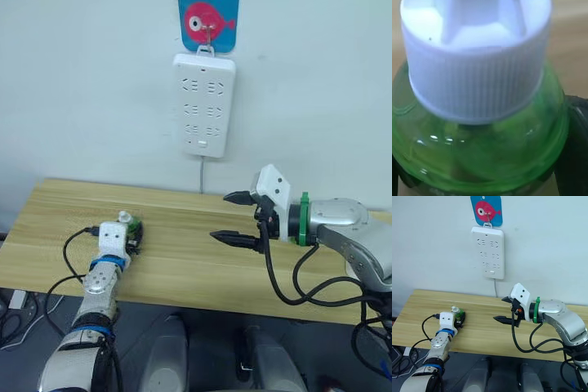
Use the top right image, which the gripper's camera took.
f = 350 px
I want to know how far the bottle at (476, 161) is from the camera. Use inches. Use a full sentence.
In this image, the depth of the bottle at (476, 161) is roughly 2.7in.
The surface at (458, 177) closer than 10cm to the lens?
Yes.
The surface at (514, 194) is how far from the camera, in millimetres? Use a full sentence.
The camera sees the surface at (514, 194) at a depth of 72mm.
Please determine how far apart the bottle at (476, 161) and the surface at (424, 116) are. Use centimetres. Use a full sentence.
The straight-line distance between the bottle at (476, 161) and the surface at (424, 116) is 1.3cm.
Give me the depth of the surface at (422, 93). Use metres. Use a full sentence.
The depth of the surface at (422, 93) is 0.062m.
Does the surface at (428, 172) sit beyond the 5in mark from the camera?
No.
